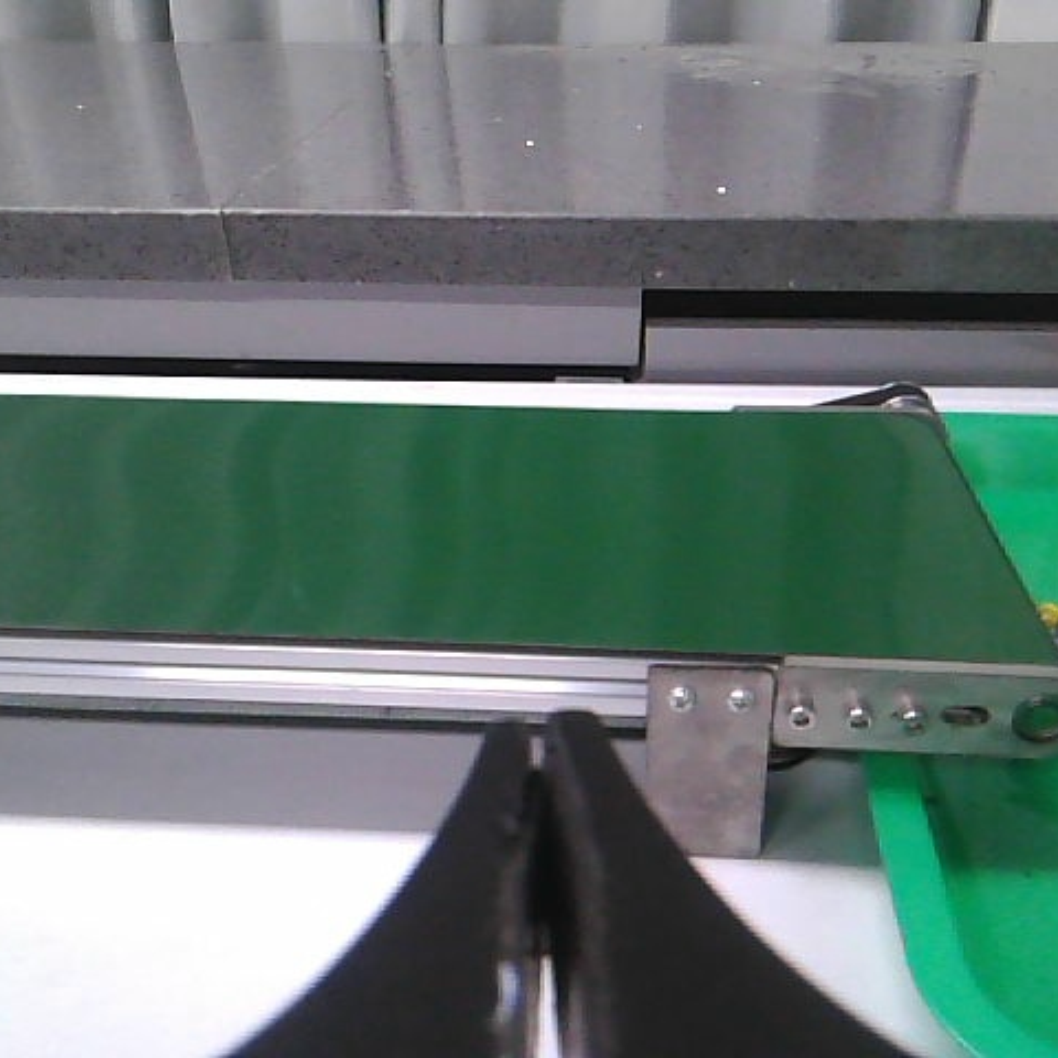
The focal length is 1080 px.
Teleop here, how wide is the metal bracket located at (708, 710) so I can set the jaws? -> 3.2 centimeters.
